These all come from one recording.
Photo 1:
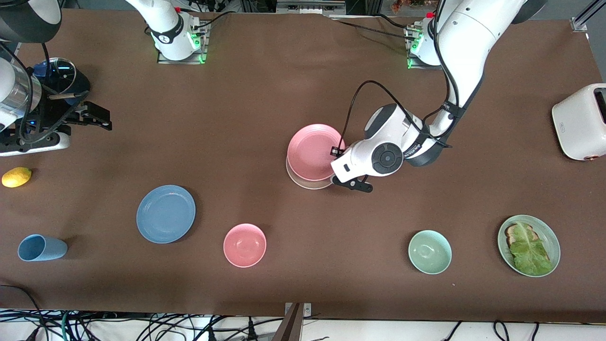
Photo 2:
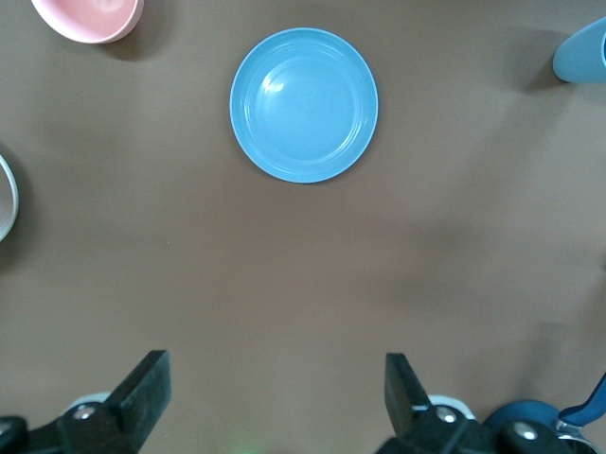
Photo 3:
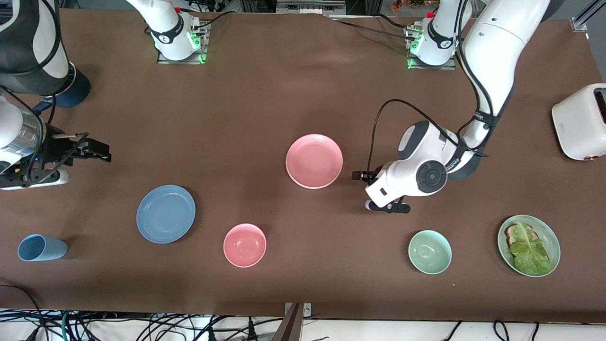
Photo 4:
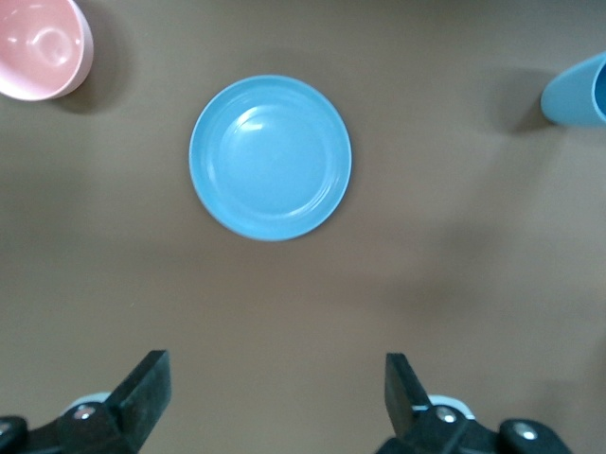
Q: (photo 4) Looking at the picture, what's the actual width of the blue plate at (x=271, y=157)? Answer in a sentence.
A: Measured across, the blue plate at (x=271, y=157) comes to 0.204 m.
